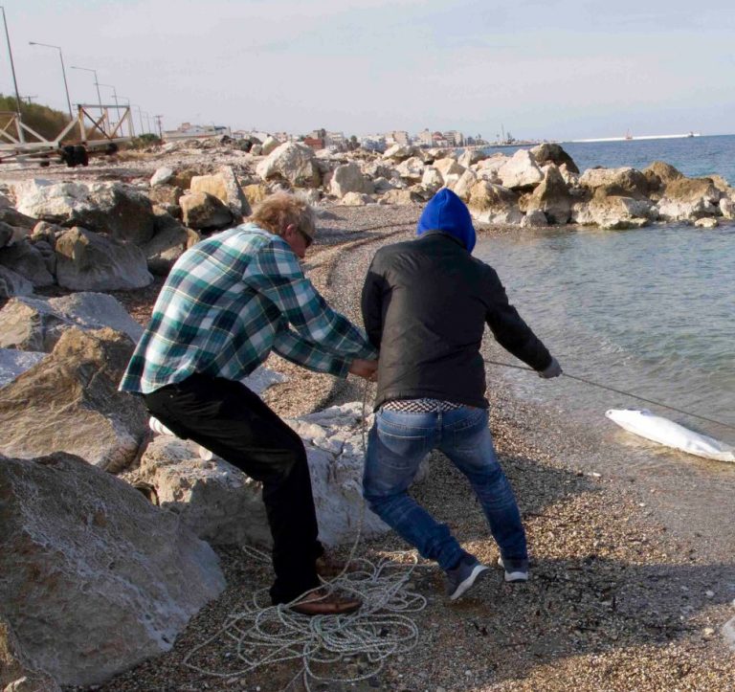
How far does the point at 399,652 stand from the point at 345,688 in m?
0.34

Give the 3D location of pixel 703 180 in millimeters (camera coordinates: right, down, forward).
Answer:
(12487, -6146, 29594)

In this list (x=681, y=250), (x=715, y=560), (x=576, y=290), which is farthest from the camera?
(x=681, y=250)

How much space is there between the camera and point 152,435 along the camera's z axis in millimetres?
5465

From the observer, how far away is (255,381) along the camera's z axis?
311 inches

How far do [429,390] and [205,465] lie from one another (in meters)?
1.63

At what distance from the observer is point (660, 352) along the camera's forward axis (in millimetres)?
11148

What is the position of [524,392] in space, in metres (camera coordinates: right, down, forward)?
(1.84, 0.55, 9.32)

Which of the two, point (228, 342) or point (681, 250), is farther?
point (681, 250)

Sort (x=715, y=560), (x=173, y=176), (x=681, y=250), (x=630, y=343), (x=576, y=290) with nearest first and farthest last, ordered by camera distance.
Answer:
(x=715, y=560), (x=630, y=343), (x=576, y=290), (x=681, y=250), (x=173, y=176)

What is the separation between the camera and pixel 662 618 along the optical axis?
157 inches

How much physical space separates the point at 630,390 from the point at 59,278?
8735 millimetres

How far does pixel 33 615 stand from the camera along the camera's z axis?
3287 millimetres

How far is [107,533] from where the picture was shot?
3.70 metres

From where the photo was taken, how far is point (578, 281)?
1753 centimetres

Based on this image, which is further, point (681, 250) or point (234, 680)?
point (681, 250)

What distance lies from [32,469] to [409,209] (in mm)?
27153

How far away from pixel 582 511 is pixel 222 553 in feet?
8.15

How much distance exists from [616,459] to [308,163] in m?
29.7

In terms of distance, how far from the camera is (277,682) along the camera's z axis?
348 cm

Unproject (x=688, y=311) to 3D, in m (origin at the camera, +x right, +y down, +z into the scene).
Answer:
(5.59, -0.60, 13.88)

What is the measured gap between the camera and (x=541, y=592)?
4.17 m
